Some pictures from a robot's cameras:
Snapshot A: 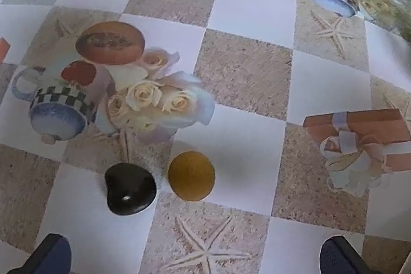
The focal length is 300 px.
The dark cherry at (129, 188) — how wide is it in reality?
27 mm

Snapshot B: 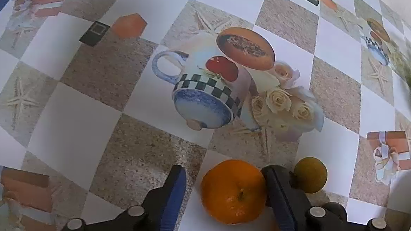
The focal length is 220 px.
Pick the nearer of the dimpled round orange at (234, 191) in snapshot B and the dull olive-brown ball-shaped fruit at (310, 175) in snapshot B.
The dimpled round orange

